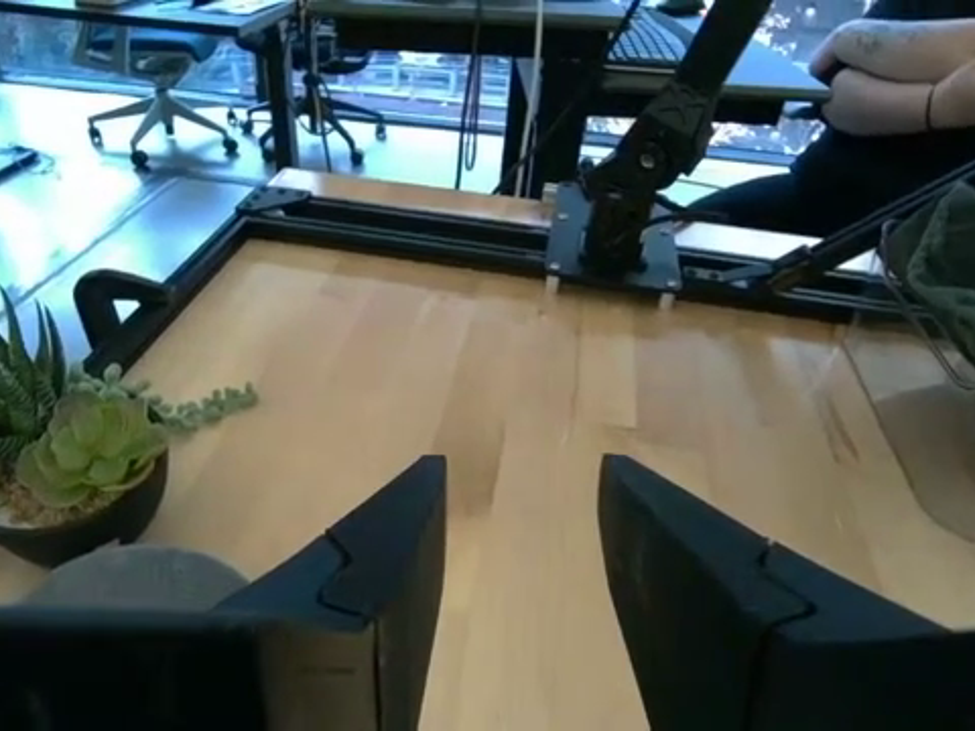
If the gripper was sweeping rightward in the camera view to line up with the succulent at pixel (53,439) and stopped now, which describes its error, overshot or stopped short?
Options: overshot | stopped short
overshot
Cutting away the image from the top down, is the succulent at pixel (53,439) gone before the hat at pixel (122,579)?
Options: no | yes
yes
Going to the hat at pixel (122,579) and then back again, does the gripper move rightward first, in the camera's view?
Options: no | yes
no
